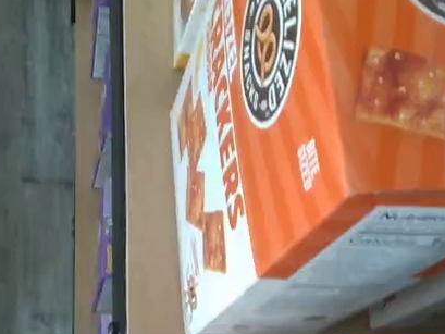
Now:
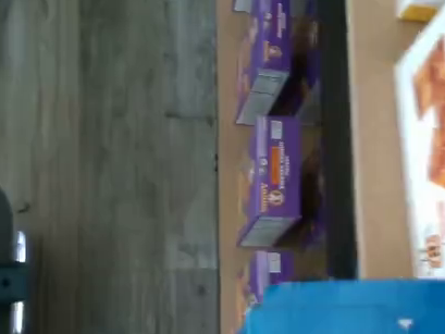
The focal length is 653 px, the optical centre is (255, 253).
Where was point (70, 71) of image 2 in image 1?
out of view
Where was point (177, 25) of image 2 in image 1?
[37, 90]
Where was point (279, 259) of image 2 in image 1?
hidden
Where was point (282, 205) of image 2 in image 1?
hidden
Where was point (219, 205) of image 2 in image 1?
[74, 269]
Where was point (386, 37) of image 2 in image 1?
[161, 84]
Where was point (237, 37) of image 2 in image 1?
[97, 103]
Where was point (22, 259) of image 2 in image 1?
out of view
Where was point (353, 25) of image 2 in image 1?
[127, 71]
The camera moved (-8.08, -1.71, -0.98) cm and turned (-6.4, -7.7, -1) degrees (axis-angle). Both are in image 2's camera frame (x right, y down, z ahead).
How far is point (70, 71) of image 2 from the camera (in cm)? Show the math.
In image 1: out of view, so can't triangulate
Estimated depth ≈ 110.5 cm
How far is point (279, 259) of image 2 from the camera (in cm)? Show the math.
In image 1: hidden, so can't triangulate
Estimated depth ≈ 83.0 cm
